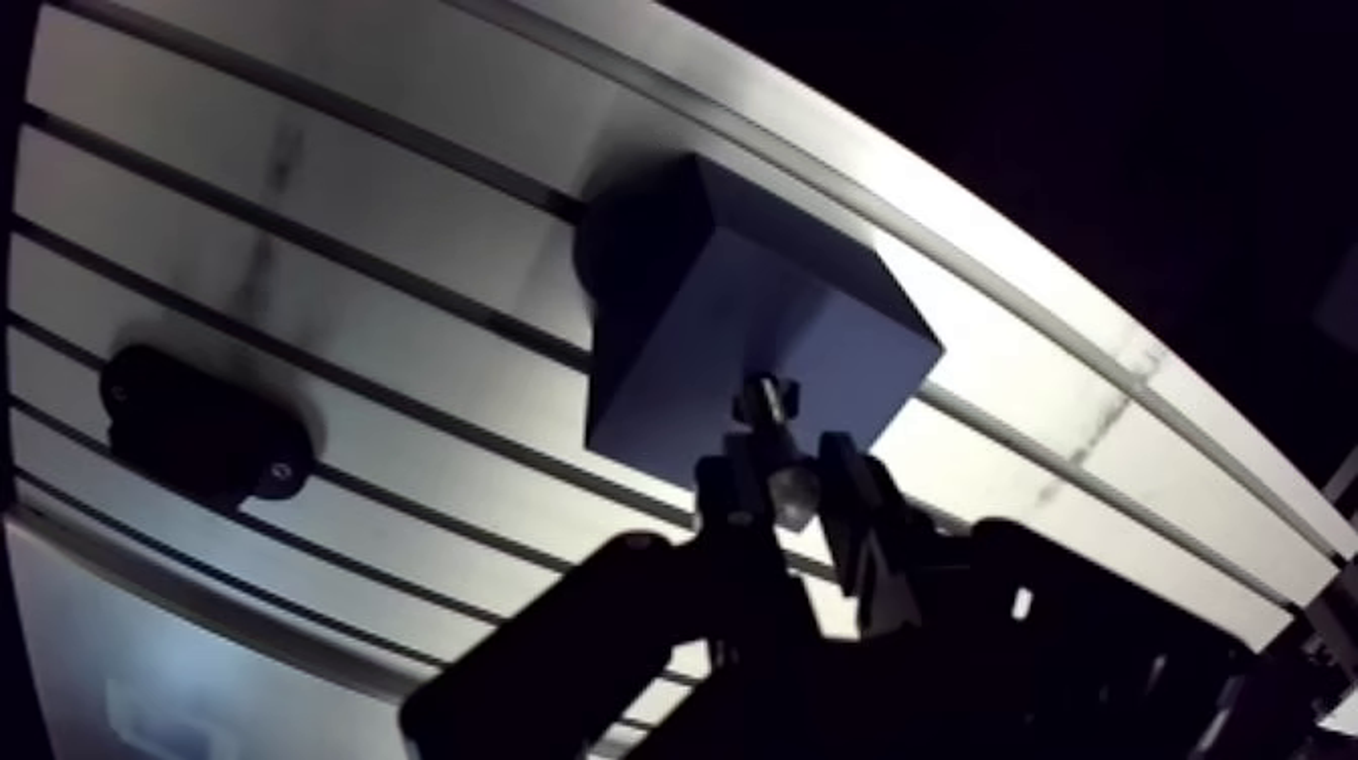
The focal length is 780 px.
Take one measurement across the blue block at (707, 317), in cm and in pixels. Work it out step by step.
Actual span ≈ 9.4 cm
Opposite edges: (595, 343), (890, 275)
Span in the image = √((890 - 595)² + (343 - 275)²) = 303 px
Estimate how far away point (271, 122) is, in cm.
22.9
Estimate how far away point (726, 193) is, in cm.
21.5
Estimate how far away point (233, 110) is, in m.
0.225
